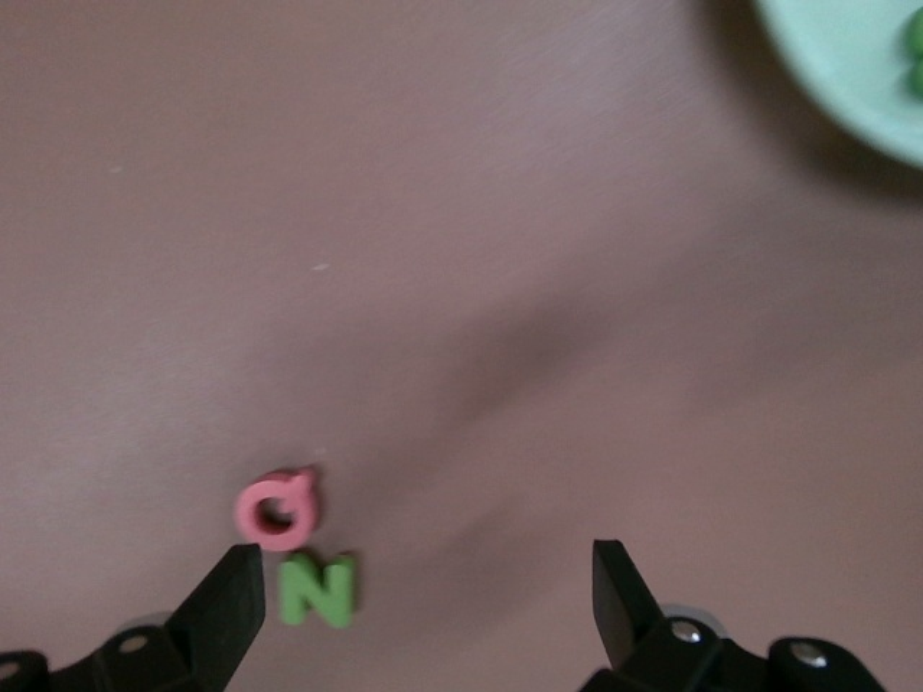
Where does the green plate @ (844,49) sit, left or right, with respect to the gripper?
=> right
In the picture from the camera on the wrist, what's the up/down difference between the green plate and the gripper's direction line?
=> 15.9 centimetres up
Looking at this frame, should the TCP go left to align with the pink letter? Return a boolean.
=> true
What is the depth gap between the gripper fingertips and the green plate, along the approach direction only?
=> 4.6 centimetres
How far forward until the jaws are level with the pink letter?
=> 7.1 centimetres
